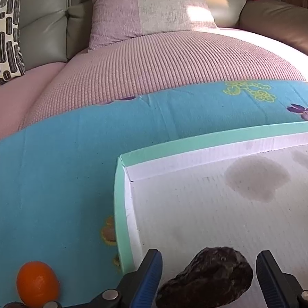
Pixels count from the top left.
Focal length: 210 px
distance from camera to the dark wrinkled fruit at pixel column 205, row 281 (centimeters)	9
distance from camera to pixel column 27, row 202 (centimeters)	20
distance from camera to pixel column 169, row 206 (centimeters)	16
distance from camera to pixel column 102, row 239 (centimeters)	15
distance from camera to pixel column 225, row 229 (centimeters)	14
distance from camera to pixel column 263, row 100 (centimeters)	26
